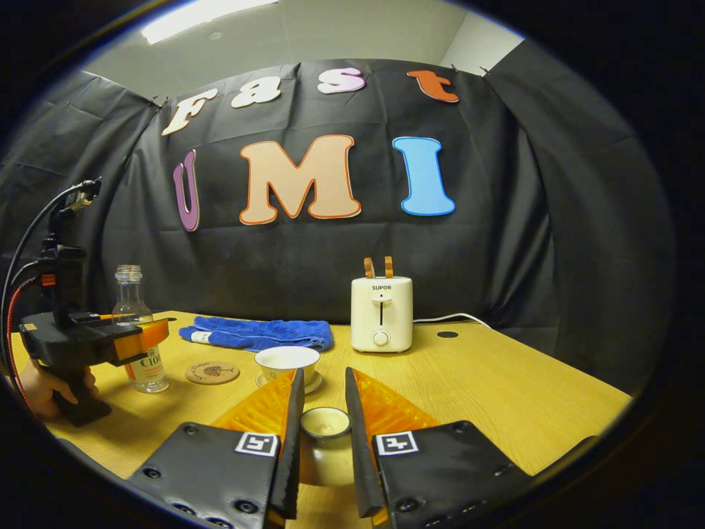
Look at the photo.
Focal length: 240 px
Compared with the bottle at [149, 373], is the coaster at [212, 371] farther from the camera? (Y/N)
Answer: Y
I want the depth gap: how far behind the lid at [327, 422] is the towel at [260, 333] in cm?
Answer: approx. 40.6 cm
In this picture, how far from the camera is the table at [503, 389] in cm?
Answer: approx. 23.8 cm
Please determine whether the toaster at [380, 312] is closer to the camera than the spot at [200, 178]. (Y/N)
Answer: Y
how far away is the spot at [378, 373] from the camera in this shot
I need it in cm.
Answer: approx. 35.3 cm
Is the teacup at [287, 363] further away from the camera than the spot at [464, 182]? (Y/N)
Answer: N
